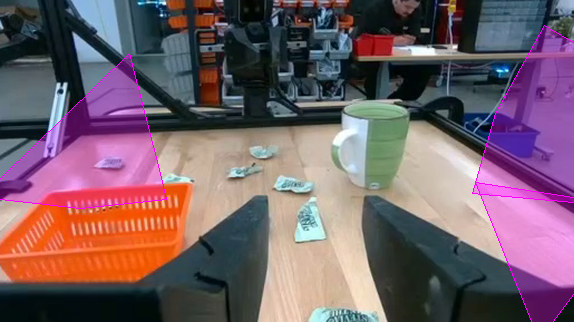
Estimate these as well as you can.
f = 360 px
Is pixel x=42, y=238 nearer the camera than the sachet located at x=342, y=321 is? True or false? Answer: False.
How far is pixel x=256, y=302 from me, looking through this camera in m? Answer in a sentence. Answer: In this image, the depth of pixel x=256, y=302 is roughly 0.087 meters.
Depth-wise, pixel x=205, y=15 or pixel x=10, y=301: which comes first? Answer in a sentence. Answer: Of pixel x=205, y=15 and pixel x=10, y=301, nearest the camera position is pixel x=10, y=301.
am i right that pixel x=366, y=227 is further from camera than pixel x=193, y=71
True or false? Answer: False.
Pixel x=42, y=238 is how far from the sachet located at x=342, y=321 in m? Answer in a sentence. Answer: The straight-line distance between the sachet located at x=342, y=321 and pixel x=42, y=238 is 0.291 meters.
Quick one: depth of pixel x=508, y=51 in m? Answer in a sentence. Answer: Seen from the camera, pixel x=508, y=51 lies at a depth of 2.343 meters.
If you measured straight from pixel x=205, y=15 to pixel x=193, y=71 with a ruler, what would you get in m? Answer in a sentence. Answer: The distance of pixel x=205, y=15 from pixel x=193, y=71 is about 0.391 meters.
